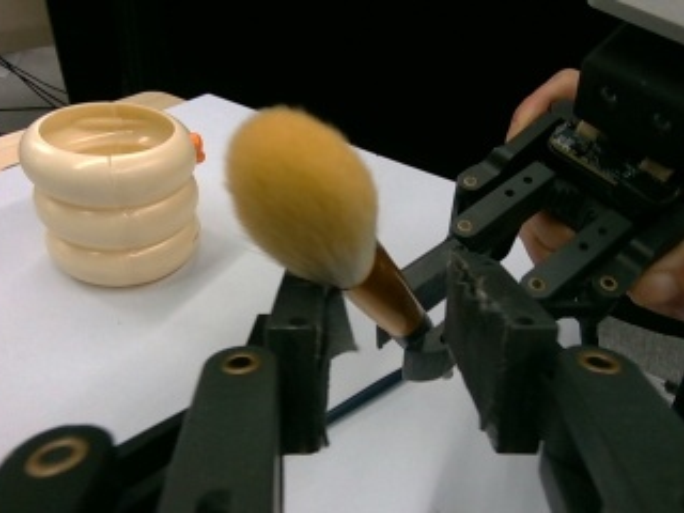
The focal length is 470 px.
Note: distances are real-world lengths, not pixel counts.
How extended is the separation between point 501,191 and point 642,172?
0.159 feet

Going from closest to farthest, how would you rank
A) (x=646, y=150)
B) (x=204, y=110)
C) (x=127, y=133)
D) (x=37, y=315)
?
(x=646, y=150), (x=37, y=315), (x=127, y=133), (x=204, y=110)

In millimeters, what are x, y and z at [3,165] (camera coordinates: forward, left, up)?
(453, 328, 88)

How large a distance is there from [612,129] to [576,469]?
0.139 m

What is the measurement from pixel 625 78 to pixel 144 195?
0.253m

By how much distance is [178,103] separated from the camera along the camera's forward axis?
24.33 inches

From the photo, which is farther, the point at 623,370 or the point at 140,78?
the point at 140,78

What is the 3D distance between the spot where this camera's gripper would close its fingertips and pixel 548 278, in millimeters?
64

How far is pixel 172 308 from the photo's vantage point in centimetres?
31.8

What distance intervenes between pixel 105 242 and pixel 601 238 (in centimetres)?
27.6

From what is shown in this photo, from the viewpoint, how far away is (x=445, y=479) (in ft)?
0.827

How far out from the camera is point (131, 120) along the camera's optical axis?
33.5 centimetres

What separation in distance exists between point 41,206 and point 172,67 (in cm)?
100.3

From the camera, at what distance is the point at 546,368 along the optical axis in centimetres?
7.3

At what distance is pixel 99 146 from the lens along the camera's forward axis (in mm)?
339

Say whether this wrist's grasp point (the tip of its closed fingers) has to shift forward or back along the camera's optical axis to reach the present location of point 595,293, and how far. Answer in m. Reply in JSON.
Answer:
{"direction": "forward", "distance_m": 0.033}

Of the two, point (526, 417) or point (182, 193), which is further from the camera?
point (182, 193)

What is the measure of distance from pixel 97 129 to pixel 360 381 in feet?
0.834

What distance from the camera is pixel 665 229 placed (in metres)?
0.152

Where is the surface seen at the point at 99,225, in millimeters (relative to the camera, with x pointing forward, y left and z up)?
(287, 149, 19)

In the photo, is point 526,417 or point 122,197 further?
point 122,197

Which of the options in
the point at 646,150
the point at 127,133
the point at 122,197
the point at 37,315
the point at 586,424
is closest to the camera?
the point at 586,424

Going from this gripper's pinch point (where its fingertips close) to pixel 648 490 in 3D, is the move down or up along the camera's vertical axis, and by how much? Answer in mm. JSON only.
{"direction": "down", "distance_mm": 17}

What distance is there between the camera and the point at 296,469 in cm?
24.5

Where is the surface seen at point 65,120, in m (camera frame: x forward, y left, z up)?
(0.310, 0.184, 0.090)

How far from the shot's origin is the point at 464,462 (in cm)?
26.1

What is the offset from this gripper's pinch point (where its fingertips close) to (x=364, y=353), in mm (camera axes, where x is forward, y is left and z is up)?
(196, -3, -57)
